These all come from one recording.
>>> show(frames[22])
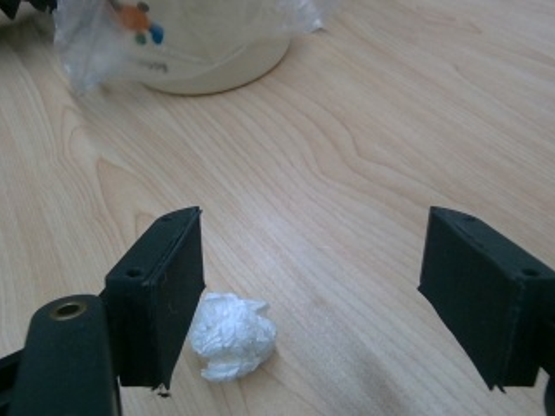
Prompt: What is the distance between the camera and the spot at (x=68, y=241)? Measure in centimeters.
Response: ~19.8 cm

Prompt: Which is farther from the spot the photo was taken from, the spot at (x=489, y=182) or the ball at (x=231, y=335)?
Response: the spot at (x=489, y=182)

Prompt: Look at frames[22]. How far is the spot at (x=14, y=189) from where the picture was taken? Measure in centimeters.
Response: ~22.5 cm

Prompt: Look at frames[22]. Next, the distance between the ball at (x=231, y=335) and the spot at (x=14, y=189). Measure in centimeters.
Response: ~17.3 cm

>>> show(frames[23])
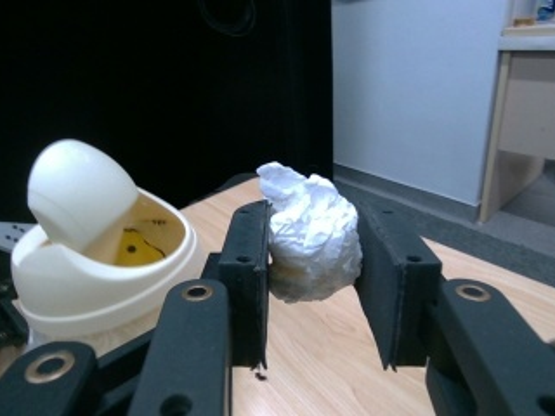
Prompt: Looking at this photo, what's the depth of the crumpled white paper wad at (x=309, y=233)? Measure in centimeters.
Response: ~9.5 cm

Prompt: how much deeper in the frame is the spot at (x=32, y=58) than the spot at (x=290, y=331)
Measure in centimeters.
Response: ~74.1 cm

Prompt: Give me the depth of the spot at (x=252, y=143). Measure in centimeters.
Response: ~182.9 cm

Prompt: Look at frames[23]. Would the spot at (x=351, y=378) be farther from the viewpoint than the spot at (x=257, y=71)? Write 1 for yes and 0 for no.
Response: 0

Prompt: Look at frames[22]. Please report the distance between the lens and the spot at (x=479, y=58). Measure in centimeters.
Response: ~26.3 cm

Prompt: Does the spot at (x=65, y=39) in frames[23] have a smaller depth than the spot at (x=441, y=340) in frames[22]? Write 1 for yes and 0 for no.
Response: 0

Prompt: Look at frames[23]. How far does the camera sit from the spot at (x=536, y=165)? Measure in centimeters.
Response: ~172.9 cm

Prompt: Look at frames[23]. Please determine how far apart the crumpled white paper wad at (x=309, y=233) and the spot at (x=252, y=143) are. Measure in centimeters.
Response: ~176.8 cm

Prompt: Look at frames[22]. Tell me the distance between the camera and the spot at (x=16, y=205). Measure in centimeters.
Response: ~21.7 cm

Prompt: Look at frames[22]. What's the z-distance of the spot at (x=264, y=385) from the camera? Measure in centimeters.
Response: ~14.7 cm

